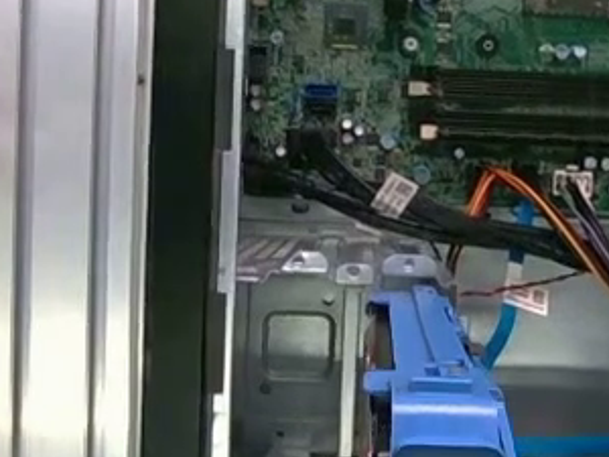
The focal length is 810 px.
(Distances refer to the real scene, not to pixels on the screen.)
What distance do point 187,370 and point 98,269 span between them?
0.196 meters

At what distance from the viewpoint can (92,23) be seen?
42.7cm

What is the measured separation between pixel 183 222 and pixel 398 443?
0.138 meters

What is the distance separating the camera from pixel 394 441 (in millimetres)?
130

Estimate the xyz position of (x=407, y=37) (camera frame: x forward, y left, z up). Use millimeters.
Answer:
(395, -51, 95)

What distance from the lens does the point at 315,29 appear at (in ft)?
1.308

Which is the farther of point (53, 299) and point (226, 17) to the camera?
point (53, 299)

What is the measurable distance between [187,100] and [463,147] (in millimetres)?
184

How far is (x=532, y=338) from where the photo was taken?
42.1 cm

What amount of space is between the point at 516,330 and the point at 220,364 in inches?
8.37

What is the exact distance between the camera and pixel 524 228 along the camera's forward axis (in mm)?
352

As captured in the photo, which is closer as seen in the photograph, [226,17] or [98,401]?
[226,17]

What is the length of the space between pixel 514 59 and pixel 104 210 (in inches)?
8.89

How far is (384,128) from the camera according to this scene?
1.309 feet

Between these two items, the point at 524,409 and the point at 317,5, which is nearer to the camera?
the point at 317,5

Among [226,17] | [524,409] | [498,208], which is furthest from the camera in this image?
[524,409]

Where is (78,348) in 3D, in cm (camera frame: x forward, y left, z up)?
(44.0, 11.8, -6.3)

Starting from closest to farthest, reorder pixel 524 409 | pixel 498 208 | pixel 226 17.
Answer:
pixel 226 17 < pixel 498 208 < pixel 524 409

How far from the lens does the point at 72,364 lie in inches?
17.38

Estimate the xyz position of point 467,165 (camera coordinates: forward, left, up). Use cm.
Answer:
(39.4, -8.1, 3.1)

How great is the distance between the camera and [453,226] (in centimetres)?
33.6

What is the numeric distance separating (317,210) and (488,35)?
12.3 centimetres

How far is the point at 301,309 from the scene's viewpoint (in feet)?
1.394
